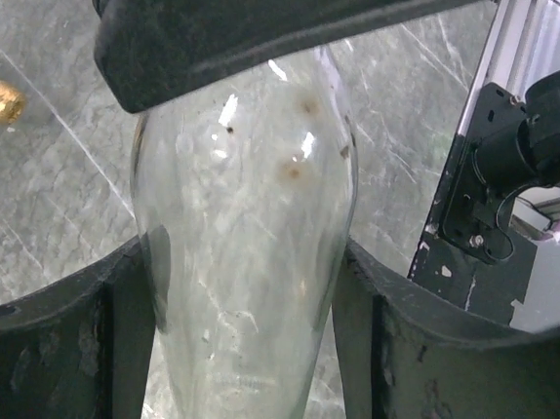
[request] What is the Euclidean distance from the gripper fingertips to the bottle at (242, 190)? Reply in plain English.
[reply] approx 1.9 inches
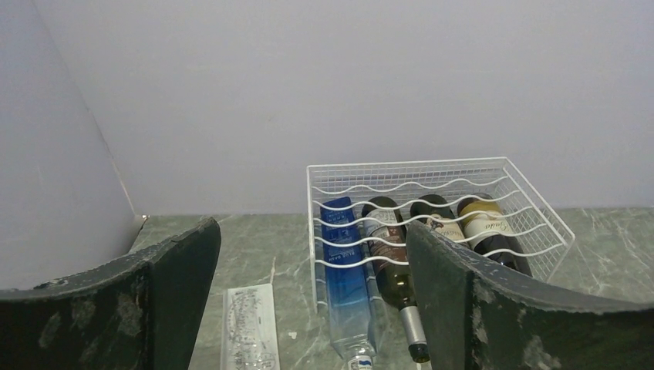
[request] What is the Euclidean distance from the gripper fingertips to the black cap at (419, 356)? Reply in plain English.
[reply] approx 14.5 inches
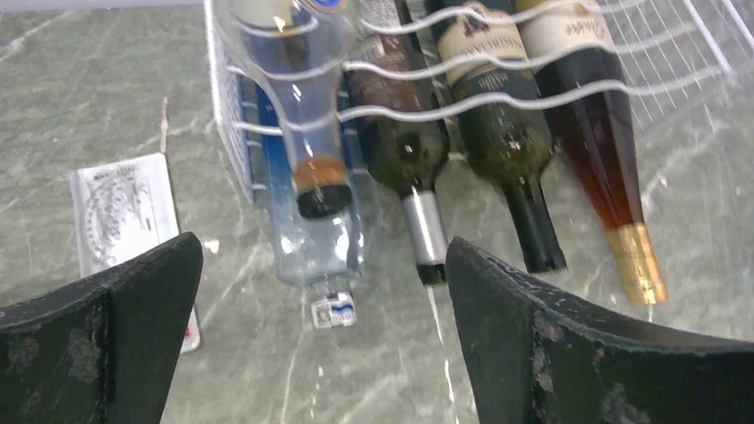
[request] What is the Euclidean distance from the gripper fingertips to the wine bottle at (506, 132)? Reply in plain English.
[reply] approx 9.8 inches
